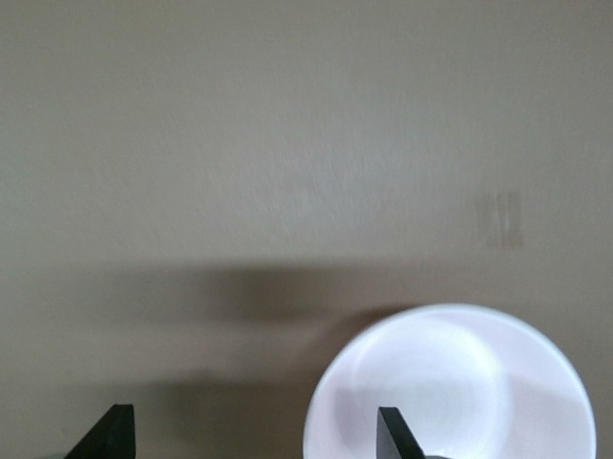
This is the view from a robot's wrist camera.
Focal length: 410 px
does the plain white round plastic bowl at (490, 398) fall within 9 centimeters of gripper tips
nope
